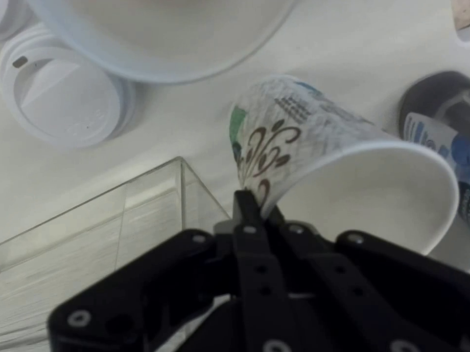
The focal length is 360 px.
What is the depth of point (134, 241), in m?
0.281
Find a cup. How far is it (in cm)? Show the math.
Pixel: (349, 179)
Edge pixels: (230, 121), (444, 235)
Apparent size = √((444 - 230)² + (235 - 121)²) = 242 px
True size ≈ 12.1 cm
Distance = focal length · true size / apparent size = 360 · 12.1 / 242 = 18.0 cm
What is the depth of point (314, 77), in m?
0.248
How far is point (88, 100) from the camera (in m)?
0.235
